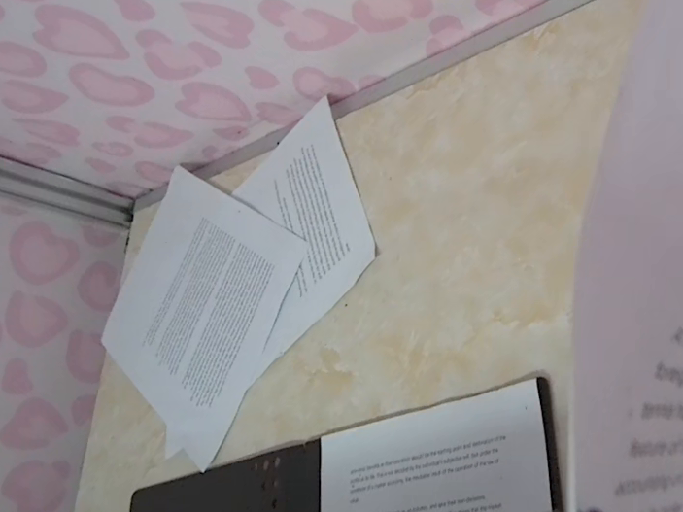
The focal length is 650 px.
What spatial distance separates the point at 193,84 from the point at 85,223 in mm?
338

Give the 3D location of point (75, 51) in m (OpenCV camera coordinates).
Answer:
(-0.230, -0.182, 0.703)

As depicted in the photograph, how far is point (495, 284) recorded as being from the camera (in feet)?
1.591

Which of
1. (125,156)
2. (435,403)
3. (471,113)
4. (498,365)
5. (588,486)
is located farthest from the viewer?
(125,156)

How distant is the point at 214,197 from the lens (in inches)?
32.02

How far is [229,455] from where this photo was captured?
0.671 meters

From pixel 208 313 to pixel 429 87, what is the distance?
1.063 feet

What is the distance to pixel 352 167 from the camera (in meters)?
0.647

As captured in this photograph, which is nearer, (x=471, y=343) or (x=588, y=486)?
(x=588, y=486)

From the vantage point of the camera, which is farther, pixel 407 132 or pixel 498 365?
pixel 407 132

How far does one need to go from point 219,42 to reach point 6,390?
0.476 meters

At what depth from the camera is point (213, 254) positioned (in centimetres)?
78.2

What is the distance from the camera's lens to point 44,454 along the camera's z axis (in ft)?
3.044

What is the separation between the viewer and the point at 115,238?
1021mm

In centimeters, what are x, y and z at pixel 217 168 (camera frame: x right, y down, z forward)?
(-13.4, -10.0, 85.8)

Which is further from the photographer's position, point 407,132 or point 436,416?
point 407,132

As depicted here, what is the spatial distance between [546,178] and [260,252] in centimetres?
33.7

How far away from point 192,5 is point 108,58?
12.8 cm

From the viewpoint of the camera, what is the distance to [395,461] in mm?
513

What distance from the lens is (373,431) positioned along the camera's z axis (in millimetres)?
537

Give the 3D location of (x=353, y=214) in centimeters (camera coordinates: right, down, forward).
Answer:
(1.5, -3.6, 62.8)

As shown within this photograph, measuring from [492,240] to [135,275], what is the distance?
1.707 ft

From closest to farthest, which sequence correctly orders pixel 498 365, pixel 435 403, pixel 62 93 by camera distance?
1. pixel 498 365
2. pixel 435 403
3. pixel 62 93
